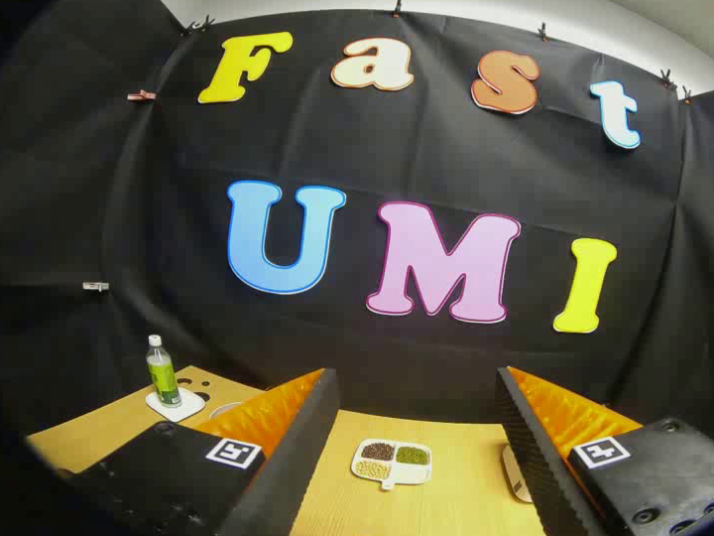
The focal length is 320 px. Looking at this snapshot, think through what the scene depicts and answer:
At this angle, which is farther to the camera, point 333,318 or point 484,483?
point 333,318

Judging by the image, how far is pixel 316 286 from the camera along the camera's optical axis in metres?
0.826

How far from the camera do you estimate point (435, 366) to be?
796 mm

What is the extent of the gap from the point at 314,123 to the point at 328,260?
1.359ft

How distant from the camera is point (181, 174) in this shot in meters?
0.877

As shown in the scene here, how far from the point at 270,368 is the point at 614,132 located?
1.287 m

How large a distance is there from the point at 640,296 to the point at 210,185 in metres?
1.332

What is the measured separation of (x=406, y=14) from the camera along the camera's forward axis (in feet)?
2.264

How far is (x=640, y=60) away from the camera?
573 mm

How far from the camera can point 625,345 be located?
2.377 feet

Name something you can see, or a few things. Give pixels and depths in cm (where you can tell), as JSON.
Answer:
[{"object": "white divided dish", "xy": [391, 462], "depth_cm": 55.1}, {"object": "wooden table", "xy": [465, 510]}, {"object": "white coaster", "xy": [176, 405], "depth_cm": 65.6}]

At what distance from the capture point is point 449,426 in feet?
2.302

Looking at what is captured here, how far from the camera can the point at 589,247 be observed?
0.701 metres

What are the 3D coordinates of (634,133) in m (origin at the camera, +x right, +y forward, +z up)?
(0.810, 0.626, 0.461)

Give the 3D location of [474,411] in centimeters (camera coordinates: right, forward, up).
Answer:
(30.7, 79.3, -47.3)

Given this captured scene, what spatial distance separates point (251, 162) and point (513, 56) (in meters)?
0.825

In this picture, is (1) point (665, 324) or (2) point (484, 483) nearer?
(2) point (484, 483)

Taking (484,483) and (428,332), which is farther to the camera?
(428,332)
